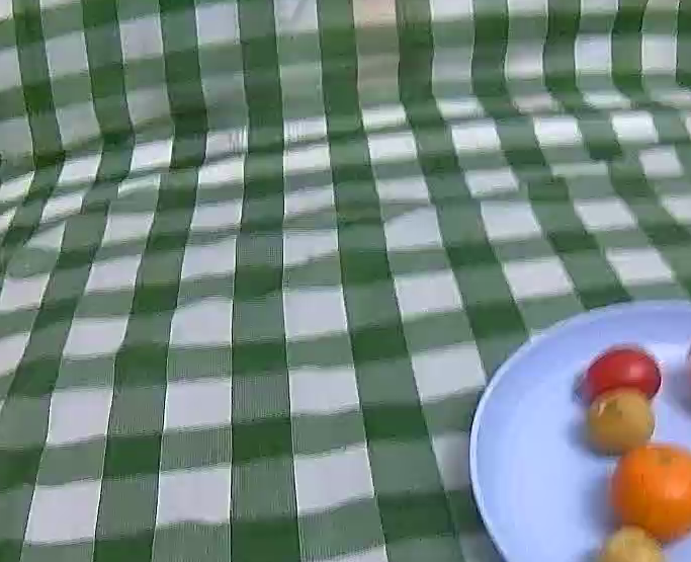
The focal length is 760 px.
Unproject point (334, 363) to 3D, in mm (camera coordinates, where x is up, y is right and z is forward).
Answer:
(-41, -6, 376)

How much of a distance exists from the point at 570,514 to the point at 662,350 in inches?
4.30

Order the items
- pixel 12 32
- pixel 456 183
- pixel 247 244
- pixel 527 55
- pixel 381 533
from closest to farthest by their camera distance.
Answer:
pixel 381 533 → pixel 247 244 → pixel 456 183 → pixel 12 32 → pixel 527 55

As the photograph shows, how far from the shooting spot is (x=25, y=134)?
23.10 inches

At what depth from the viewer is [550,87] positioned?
614 mm

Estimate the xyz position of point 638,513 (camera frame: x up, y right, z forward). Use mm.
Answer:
(-83, 105, 247)

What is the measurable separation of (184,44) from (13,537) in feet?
1.347

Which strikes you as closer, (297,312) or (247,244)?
(297,312)

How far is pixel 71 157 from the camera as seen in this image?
601 mm

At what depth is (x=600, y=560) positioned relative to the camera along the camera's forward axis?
0.782ft

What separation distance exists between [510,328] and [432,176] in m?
0.167

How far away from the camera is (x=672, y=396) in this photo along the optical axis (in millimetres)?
319

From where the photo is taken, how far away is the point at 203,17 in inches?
22.47

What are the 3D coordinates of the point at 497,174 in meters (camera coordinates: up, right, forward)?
(0.074, 0.101, 0.505)

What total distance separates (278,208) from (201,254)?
2.65 inches

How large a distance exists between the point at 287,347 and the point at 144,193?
214 millimetres

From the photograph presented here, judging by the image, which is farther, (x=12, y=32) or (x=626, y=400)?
(x=12, y=32)

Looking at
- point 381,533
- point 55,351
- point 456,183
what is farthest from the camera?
point 456,183

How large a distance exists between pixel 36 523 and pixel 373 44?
442mm

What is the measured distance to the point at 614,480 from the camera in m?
0.259

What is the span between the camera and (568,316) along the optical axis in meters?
0.379

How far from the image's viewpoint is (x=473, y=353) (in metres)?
0.368

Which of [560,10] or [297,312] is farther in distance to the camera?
[560,10]
